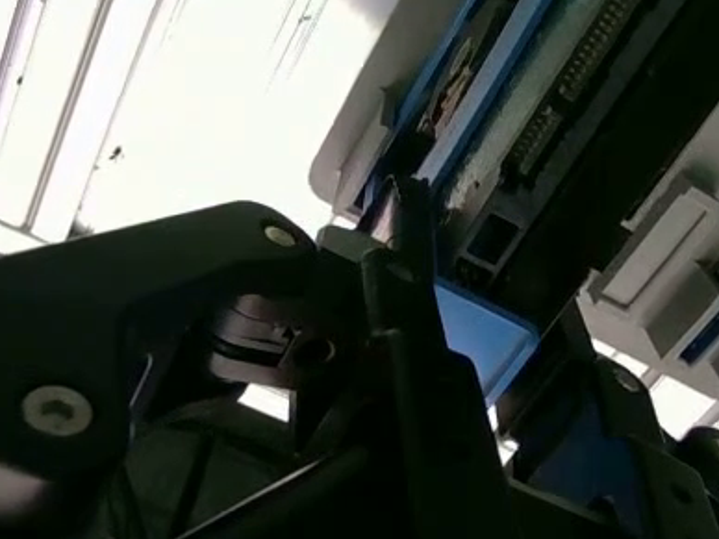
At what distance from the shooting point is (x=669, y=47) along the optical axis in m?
0.10

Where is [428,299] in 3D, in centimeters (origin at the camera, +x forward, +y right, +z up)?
(10.9, 1.0, -0.4)

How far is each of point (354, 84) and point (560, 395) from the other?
0.543 feet

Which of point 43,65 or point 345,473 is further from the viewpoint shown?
point 43,65

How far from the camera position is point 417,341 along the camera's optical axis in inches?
3.74

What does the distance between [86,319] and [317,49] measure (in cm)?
19.6

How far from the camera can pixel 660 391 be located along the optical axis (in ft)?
1.04

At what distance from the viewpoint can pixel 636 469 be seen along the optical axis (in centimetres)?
9.2

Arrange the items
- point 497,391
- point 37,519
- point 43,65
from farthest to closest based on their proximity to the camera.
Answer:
point 43,65 > point 497,391 > point 37,519

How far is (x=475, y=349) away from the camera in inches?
4.78

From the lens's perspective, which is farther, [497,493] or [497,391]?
[497,391]

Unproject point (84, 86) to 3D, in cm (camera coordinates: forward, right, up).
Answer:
(26.9, -9.6, 6.4)

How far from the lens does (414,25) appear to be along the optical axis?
0.25 metres

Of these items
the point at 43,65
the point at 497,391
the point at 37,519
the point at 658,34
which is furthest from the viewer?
the point at 43,65

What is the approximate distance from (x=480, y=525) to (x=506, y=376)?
0.176 ft

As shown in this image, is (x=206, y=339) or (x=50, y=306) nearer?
(x=50, y=306)

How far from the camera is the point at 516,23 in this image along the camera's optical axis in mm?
130

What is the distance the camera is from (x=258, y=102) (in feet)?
0.88

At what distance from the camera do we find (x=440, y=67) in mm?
214

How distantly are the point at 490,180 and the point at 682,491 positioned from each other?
2.08 inches

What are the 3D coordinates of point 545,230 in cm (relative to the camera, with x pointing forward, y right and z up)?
(11.0, 2.8, 0.6)

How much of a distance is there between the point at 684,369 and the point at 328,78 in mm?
188

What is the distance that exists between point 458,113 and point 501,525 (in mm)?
90
